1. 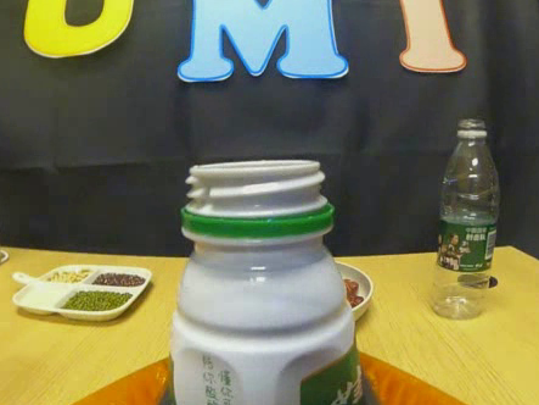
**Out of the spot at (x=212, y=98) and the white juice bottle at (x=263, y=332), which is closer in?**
the white juice bottle at (x=263, y=332)

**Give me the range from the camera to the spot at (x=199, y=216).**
9.7 centimeters

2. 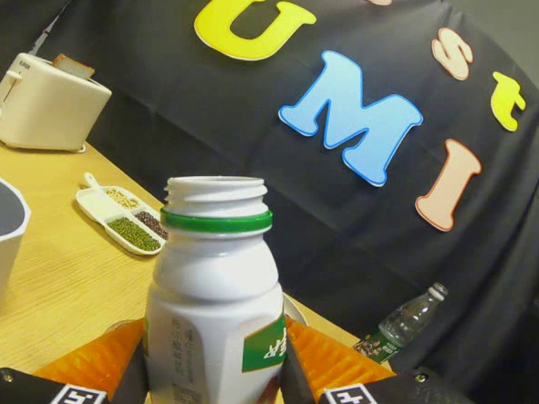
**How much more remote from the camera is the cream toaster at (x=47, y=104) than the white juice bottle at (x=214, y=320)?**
27.7 centimeters

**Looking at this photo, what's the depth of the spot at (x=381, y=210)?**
76.1 centimeters

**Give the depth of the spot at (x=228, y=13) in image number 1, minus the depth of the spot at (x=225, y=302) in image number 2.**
63.7 centimeters

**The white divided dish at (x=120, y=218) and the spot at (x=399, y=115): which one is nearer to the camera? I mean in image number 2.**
the white divided dish at (x=120, y=218)

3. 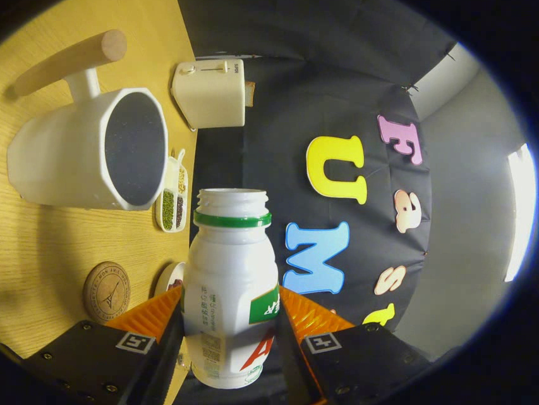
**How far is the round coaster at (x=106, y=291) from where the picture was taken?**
15.5 centimeters

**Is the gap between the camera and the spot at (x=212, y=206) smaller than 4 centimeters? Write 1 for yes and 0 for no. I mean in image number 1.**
0

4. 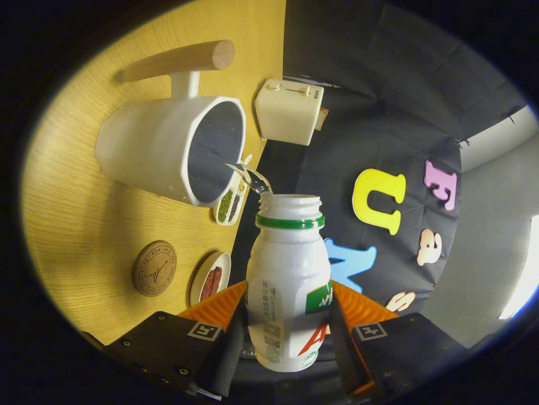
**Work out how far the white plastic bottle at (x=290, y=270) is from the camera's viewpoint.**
9.1 centimeters

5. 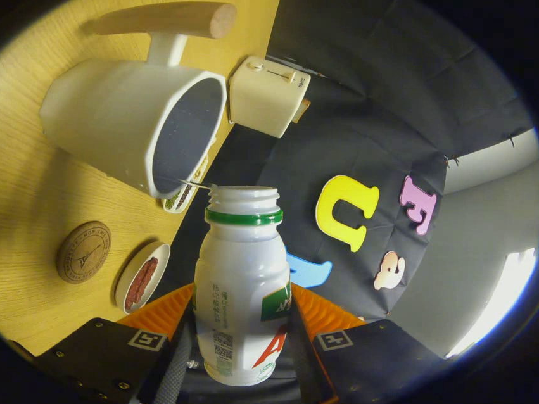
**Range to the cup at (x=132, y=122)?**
6.0 centimeters

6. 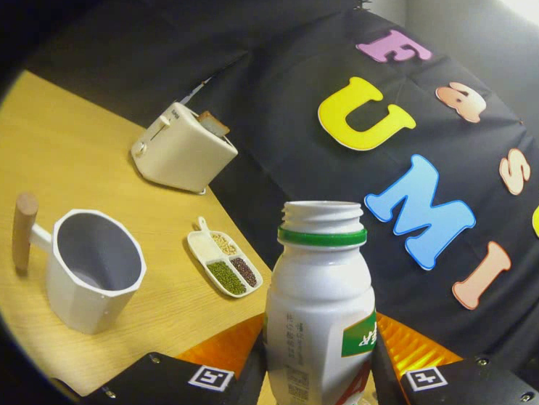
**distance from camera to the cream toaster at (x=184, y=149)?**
46.0 centimeters

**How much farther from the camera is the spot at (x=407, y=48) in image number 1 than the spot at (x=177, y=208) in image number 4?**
48.6 centimeters

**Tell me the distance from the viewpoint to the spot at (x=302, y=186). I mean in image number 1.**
9.5 centimeters

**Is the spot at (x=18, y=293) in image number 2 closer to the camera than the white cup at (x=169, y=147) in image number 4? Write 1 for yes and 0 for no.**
0

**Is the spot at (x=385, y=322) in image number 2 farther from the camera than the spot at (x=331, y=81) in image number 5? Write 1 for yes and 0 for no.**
0

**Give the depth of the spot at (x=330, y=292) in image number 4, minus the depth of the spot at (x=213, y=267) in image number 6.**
-29.9 centimeters

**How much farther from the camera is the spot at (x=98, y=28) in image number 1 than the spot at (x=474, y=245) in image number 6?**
17.2 centimeters

